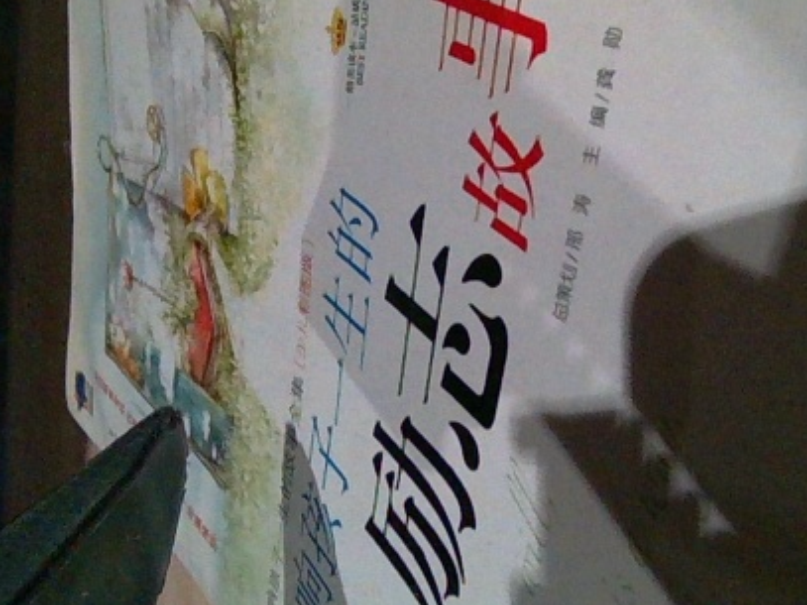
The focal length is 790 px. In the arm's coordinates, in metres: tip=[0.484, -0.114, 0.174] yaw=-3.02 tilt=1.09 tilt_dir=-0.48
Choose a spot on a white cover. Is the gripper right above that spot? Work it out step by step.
White cover: at (637, 133)
Where the gripper would land: (500, 438)
Gap right in the image ≈ 0.027 m
Gap up in the image ≈ 0.035 m
Image right, in the arm's axes = (cos(yaw), sin(yaw)) = (cos(-3.02), sin(-3.02)) = (-0.993, -0.121)
Image up, in the arm's axes = (-sin(yaw), cos(yaw)) = (0.121, -0.993)
Move = gap right * image right + gap up * image up = 0.027 * (-0.993, -0.121) + 0.035 * (0.121, -0.993) = (-0.023, -0.038) m
New position = tip + move = (0.484, -0.114) + (-0.023, -0.038) = (0.461, -0.152) m
Distance to move = sqrt((-0.023)^2 + (-0.038)^2) = 0.044 m
Lined up (within 0.02 m)? 0.044 >= 0.02, so no
